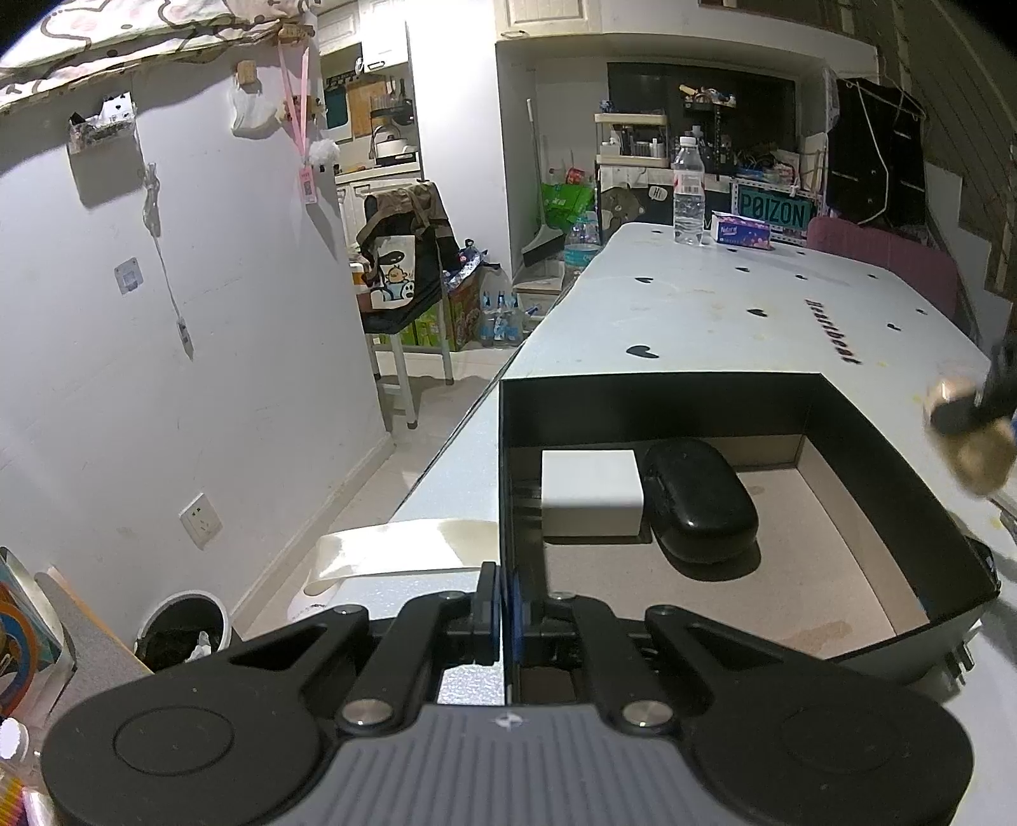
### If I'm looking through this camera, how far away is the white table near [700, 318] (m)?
Maybe 0.491 m.

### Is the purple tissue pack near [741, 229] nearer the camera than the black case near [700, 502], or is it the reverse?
That would be the black case.

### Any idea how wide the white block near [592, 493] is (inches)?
I'd say 1.9 in.

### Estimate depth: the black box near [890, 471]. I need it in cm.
Maybe 18.2 cm.

